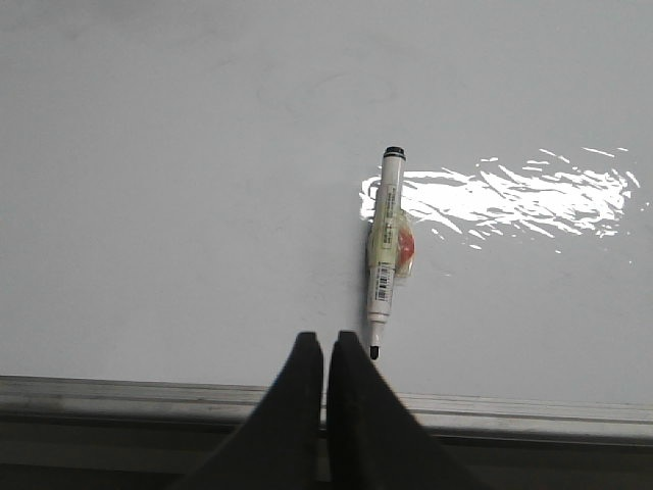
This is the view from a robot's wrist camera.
- To spot the whiteboard located at (194, 145) near the beginning of an edge-to-edge sweep of the photo, should the sweep begin at the left or right edge?
- left
- Before grasping, the arm should get the whiteboard located at (194, 145) into the image centre. Should the camera yaw left or right?
- left
